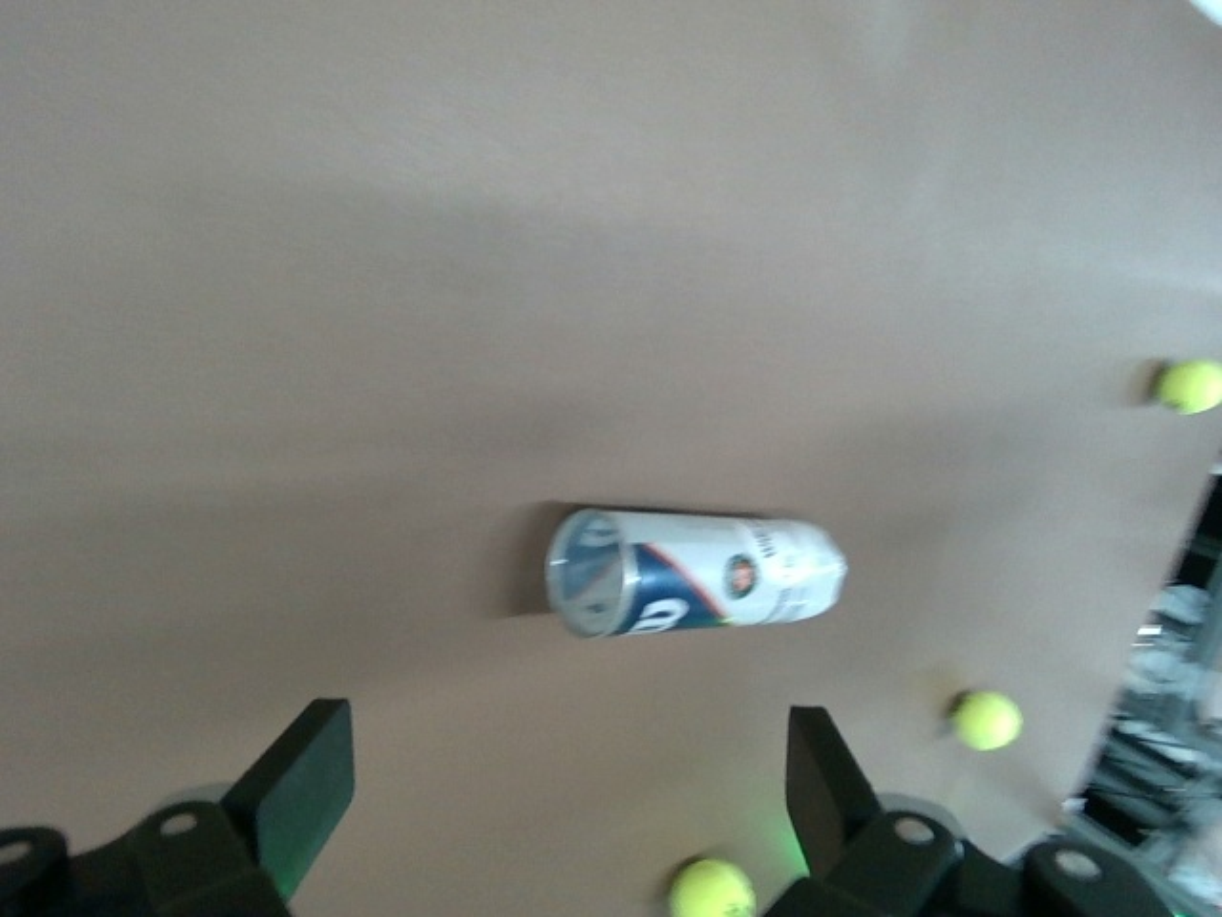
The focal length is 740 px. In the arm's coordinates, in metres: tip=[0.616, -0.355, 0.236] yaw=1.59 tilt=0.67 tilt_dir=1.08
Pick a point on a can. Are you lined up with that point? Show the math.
Can: pixel (625, 572)
Going straight down, the gripper lands at: (299, 442)
Offset right in the image ≈ 0.142 m
Offset up in the image ≈ -0.091 m
Image right, in the arm's axes = (cos(yaw), sin(yaw)) = (cos(1.59), sin(1.59)) = (-0.019, 1.000)
Image up, in the arm's axes = (-sin(yaw), cos(yaw)) = (-1.000, -0.019)
Move = offset right × image right + offset up × image up = 0.142 × (-0.019, 1.000) + (-0.091) × (-1.000, -0.019) = (0.088, 0.144) m
Target = tip + move = (0.616, -0.355) + (0.088, 0.144) = (0.704, -0.211) m
Distance to move = √(0.088² + 0.144²) = 0.169 m
Lined up (within 0.02 m)? 0.169 ≥ 0.02, so no
